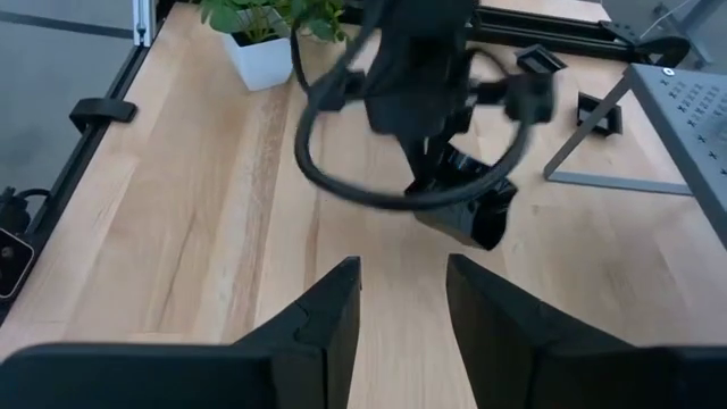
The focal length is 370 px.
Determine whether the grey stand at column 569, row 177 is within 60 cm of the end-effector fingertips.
Yes.

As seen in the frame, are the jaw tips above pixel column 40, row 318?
Yes.

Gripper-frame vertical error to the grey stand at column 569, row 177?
6.6 cm down.

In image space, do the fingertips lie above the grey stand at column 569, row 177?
No.

